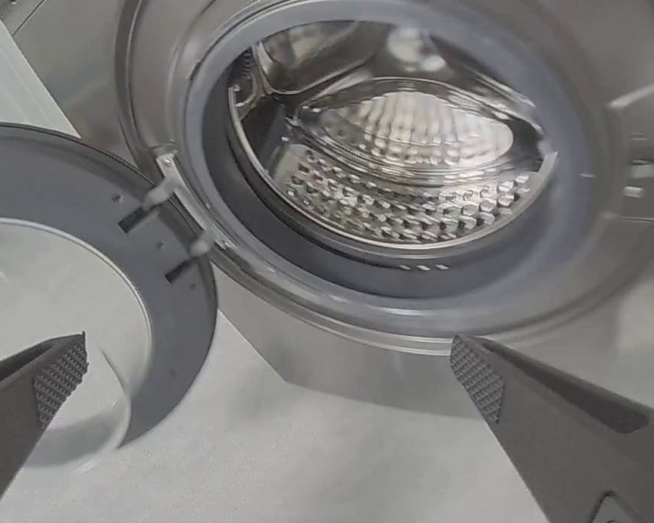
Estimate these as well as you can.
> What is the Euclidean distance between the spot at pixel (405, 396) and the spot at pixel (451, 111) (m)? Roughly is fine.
0.41 m.
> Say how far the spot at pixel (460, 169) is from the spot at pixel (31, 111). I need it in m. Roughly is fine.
1.49 m.
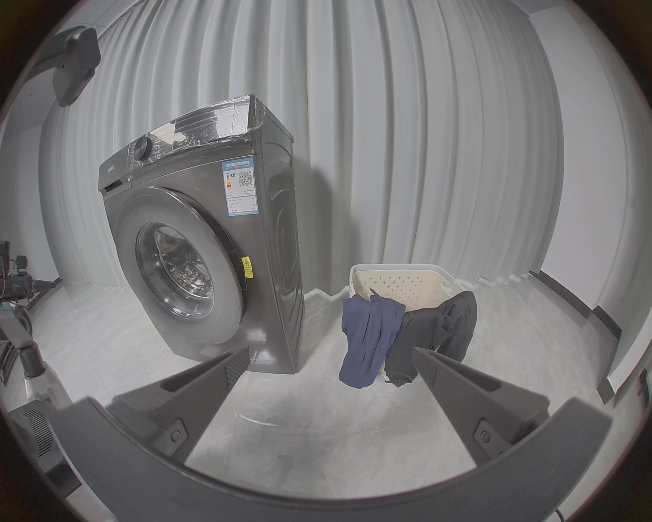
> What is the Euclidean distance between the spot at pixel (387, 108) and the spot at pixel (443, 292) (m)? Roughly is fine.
0.83 m.
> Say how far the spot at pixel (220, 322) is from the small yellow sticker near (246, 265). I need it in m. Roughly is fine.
0.18 m.
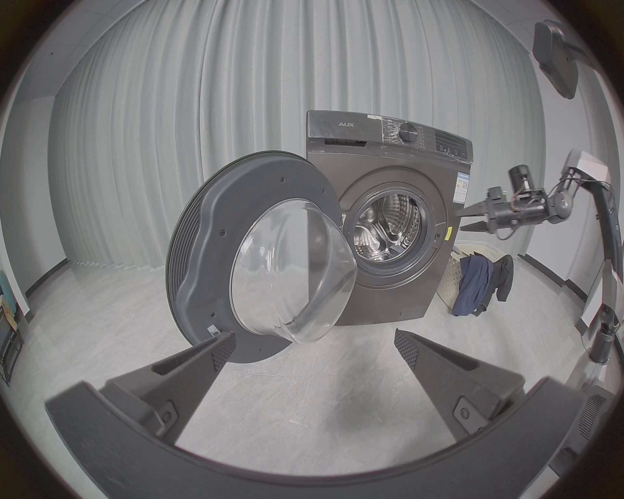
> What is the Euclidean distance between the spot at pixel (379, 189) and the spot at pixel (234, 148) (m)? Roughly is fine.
0.84 m.
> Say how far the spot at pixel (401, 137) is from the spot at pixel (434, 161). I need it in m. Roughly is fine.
0.14 m.
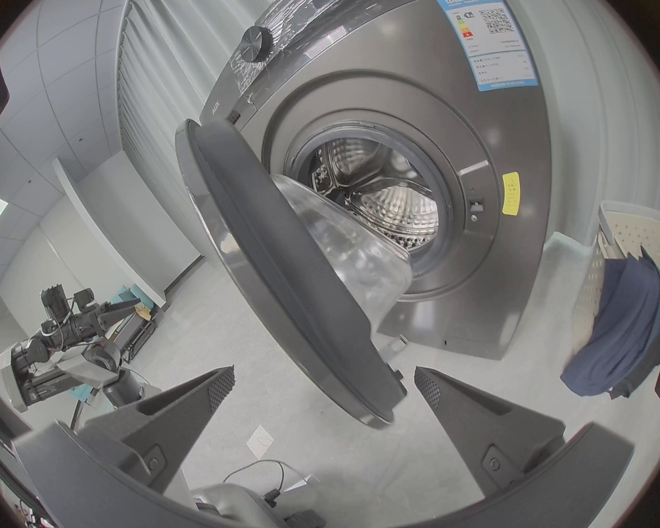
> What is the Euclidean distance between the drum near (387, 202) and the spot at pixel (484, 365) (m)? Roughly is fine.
0.56 m.
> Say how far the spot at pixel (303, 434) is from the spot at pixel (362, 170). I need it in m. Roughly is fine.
0.85 m.
